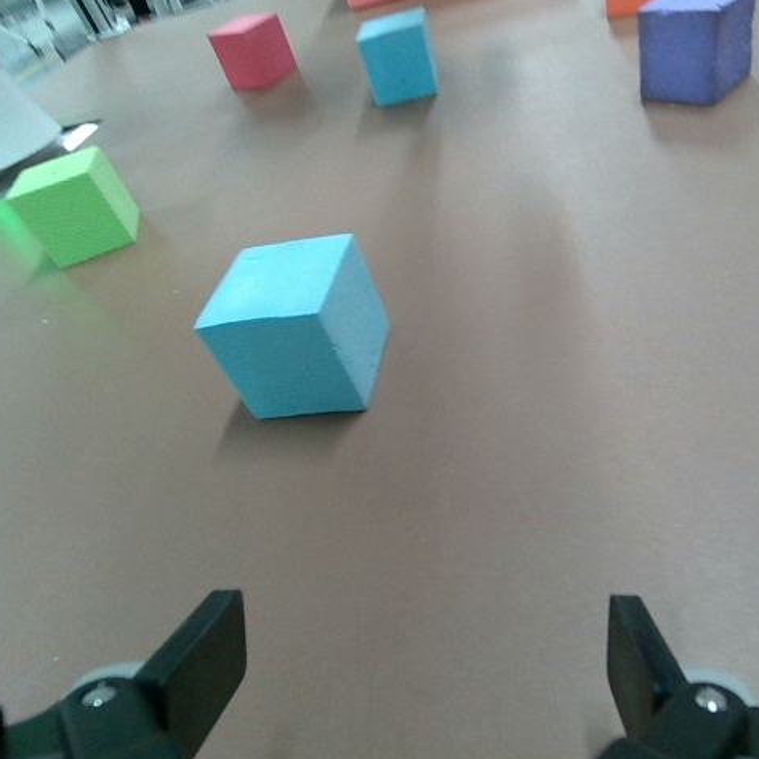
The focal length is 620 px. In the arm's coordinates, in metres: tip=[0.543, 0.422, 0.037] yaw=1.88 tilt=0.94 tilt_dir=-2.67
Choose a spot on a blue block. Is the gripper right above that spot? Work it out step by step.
Blue block: at (293, 324)
Spot straight below the gripper: (470, 671)
Gap right in the picture ≈ -0.060 m
Gap up in the picture ≈ 0.126 m
Picture right, in the arm's axes = (cos(yaw), sin(yaw)) = (cos(1.88), sin(1.88)) = (-0.304, 0.953)
Picture up, in the arm's axes = (-sin(yaw), cos(yaw)) = (-0.953, -0.304)
Move = gap right × picture right + gap up × picture up = -0.060 × (-0.304, 0.953) + 0.126 × (-0.953, -0.304) = (-0.102, -0.095) m
Target = tip + move = (0.543, 0.422) + (-0.102, -0.095) = (0.441, 0.327) m
Distance to move = √((-0.102)² + (-0.095)²) = 0.139 m
Lined up (within 0.02 m)? 0.139 ≥ 0.02, so no
